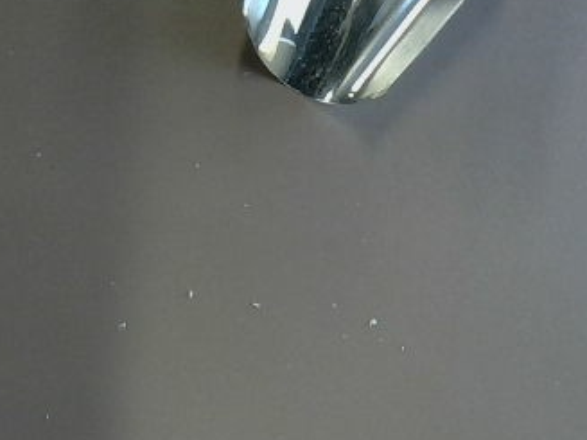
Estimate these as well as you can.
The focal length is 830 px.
Input: Please report the distance between the lens and the spot at pixel (512, 435). Reply in plain English.
Output: The estimated depth of the spot at pixel (512, 435) from the camera is 37.0 centimeters.
Input: distance camera the spot at pixel (582, 38)
Reply in plain English.
Output: The distance between the lens and the spot at pixel (582, 38) is 37.5 centimeters.
Input: Find the depth of the spot at pixel (487, 110). Reply in plain English.
Output: From the lens, the spot at pixel (487, 110) is about 37.2 centimeters away.
Input: Depth estimate for the spot at pixel (455, 388), please. Reply in plain English.
Output: Looking through the camera, the spot at pixel (455, 388) is about 36.9 centimeters away.
Input: Could you work out the distance between the spot at pixel (582, 38) and the spot at pixel (526, 333)? Reply in plain English.
Output: The distance of the spot at pixel (582, 38) from the spot at pixel (526, 333) is about 13.3 centimeters.
Input: What distance is the spot at pixel (365, 203) from the camera at? Reply in plain English.
Output: The distance from the camera to the spot at pixel (365, 203) is 36.8 centimeters.
Input: Tell me the distance from the camera to the spot at pixel (526, 333). Reply in plain English.
Output: The camera is separated from the spot at pixel (526, 333) by 37.1 centimeters.
Input: In this picture, how far from the camera is the spot at pixel (516, 29)? Reply in plain English.
Output: From the viewpoint of this photo, the spot at pixel (516, 29) is 37.3 centimeters away.
